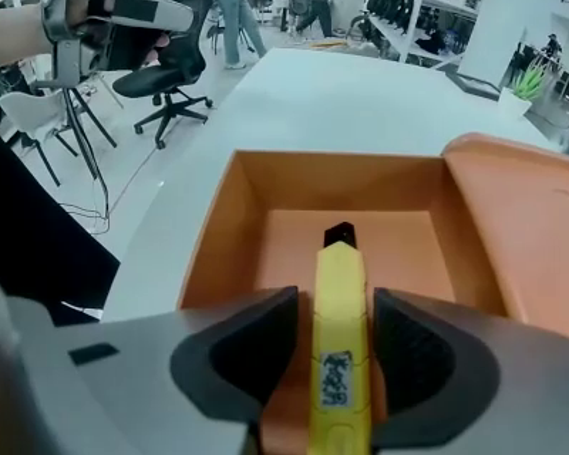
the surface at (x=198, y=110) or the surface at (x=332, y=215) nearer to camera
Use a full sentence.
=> In the comparison between the surface at (x=198, y=110) and the surface at (x=332, y=215), the closer to the camera is the surface at (x=332, y=215).
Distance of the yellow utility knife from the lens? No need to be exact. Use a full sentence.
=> The z-distance from the camera to the yellow utility knife is 4 inches.
